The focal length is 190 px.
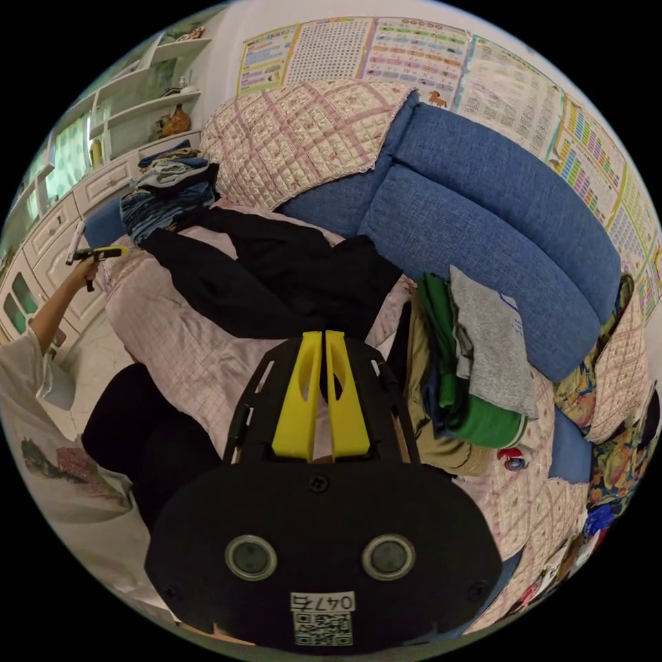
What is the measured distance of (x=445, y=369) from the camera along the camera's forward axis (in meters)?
0.327

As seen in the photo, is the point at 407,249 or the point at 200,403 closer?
the point at 200,403

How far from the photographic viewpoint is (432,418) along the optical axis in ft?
1.059

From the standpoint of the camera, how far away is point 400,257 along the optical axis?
654 mm

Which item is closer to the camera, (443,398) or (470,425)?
(470,425)

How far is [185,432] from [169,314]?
37.0cm

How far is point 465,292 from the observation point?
392 millimetres

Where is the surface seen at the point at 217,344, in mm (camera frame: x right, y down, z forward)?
(-318, 16, 477)

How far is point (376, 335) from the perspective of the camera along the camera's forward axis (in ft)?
1.866

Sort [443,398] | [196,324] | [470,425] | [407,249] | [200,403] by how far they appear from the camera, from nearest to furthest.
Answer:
1. [470,425]
2. [443,398]
3. [200,403]
4. [196,324]
5. [407,249]

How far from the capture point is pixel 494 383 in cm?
25.0

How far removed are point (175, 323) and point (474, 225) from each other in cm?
103.6

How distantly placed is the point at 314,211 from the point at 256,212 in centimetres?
31.9

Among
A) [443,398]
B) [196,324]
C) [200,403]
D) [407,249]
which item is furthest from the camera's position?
[407,249]

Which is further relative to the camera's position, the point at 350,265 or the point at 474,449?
the point at 350,265

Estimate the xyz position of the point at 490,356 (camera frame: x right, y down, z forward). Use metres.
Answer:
(0.285, 0.033, 0.280)

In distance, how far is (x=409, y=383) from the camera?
1.219ft

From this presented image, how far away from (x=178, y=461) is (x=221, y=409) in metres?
0.174

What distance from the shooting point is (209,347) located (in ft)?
1.540

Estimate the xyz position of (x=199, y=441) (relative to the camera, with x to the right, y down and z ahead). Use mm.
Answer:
(-318, 244, 355)

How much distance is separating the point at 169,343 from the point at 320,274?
512 millimetres

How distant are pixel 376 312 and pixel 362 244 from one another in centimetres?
24.7

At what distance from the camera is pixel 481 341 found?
1.018 ft
